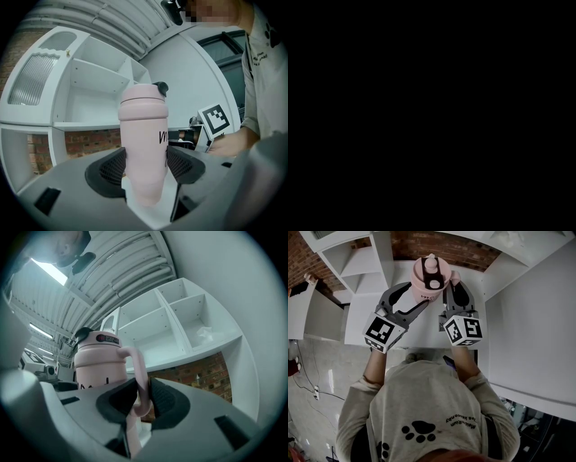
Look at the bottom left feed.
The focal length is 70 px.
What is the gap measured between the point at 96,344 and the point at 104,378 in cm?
5.5

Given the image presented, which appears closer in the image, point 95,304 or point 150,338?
point 150,338

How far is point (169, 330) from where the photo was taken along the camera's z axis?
0.556 meters

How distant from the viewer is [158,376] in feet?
1.718

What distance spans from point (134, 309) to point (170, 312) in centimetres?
46.5

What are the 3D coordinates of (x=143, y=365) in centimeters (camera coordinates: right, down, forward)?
(0.1, 3.3, 10.2)

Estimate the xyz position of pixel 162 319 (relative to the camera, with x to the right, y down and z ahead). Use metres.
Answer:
(0.135, -0.177, 0.461)

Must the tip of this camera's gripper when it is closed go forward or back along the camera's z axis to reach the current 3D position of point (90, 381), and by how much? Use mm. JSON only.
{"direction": "back", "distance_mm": 38}

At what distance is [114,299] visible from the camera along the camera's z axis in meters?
1.040

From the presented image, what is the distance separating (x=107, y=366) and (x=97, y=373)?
19mm

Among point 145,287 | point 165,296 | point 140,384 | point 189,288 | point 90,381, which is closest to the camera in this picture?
point 90,381

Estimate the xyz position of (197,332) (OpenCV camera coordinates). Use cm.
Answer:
(26.0, -5.8, 27.4)

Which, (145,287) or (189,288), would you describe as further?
(145,287)

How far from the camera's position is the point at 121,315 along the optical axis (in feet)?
2.054

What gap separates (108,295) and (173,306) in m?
1.186

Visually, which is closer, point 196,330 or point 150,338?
point 196,330

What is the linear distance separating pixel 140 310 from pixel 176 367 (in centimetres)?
66.4

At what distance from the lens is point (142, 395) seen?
0.093m

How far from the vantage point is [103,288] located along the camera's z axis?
109.0 centimetres

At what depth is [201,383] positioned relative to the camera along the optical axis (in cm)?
36.0

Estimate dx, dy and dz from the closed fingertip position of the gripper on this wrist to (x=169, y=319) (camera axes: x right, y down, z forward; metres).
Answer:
(0.171, -0.209, 0.284)

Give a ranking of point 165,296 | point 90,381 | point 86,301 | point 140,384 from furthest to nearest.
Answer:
point 86,301 → point 165,296 → point 140,384 → point 90,381

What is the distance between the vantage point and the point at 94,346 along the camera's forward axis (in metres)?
0.097

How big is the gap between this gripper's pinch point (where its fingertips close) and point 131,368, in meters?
0.235

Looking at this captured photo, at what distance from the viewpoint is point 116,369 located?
0.103 m

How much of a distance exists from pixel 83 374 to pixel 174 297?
0.829 metres

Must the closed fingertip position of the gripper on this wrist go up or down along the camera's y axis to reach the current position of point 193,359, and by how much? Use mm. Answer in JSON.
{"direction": "down", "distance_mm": 24}
